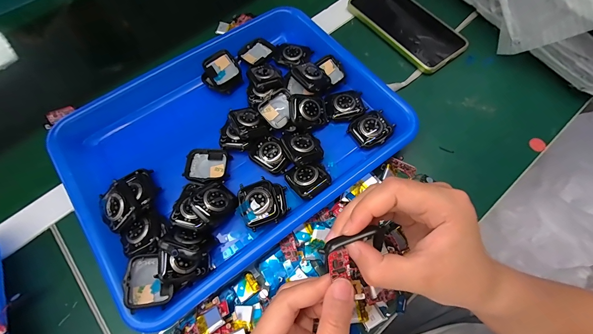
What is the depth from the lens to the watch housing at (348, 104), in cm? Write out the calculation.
Edges: (325, 110), (364, 103)
Actual span parallel to the image plane ≈ 4.4 cm
Apparent span = √((364 − 325)² + (110 − 103)²) = 40 px
Focal length ≈ 280 px
Distance from the camera = focal length × actual span / apparent span = 280 × 4.4 / 40 = 30.8 cm
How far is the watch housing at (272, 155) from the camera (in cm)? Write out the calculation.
Edges: (255, 143), (287, 167)
Actual span parallel to the image plane ≈ 4.1 cm
Apparent span = √((287 − 255)² + (167 − 143)²) = 40 px
Distance from the camera = focal length × actual span / apparent span = 280 × 4.1 / 40 = 28.7 cm
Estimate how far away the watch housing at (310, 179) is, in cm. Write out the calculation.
Edges: (292, 190), (324, 167)
Actual span parallel to the image plane ≈ 3.8 cm
Apparent span = √((324 − 292)² + (190 − 167)²) = 39 px
Distance from the camera = focal length × actual span / apparent span = 280 × 3.8 / 39 = 27.3 cm
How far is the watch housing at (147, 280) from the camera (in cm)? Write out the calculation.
Edges: (148, 254), (148, 307)
Actual span parallel to the image plane ≈ 4.4 cm
Apparent span = 307 − 254 = 53 px
Distance from the camera = focal length × actual span / apparent span = 280 × 4.4 / 53 = 23.2 cm
